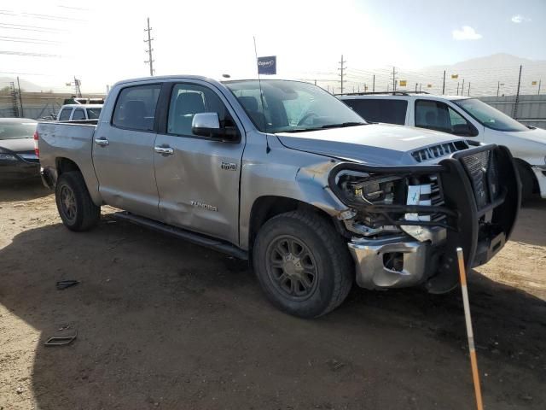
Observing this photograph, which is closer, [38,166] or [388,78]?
[38,166]

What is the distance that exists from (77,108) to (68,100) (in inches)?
461

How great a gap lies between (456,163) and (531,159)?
4.95 m

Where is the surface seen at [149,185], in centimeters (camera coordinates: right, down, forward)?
(-130, -20, 484)

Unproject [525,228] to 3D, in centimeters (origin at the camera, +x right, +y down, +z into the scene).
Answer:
(340, 32, 619)

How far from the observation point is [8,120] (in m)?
11.2

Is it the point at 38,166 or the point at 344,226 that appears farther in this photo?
the point at 38,166

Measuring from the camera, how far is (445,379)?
2.92m

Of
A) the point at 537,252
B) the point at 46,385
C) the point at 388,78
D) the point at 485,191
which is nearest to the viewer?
the point at 46,385

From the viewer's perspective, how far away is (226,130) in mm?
3959

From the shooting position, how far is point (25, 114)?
3522 cm

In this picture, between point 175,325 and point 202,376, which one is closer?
point 202,376

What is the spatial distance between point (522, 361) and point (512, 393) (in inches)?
15.6

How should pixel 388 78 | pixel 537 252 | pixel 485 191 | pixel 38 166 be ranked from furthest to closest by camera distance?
pixel 388 78, pixel 38 166, pixel 537 252, pixel 485 191

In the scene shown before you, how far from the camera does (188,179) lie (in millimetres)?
4371

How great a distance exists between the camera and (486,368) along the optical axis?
3016mm

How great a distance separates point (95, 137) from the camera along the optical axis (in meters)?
5.50

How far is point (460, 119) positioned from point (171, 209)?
17.4ft

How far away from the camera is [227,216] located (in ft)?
13.5

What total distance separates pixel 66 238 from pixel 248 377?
4.11 m

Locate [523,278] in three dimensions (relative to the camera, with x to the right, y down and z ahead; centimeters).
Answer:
(242, 71, 444)

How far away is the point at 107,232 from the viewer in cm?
631

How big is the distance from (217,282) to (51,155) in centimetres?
342
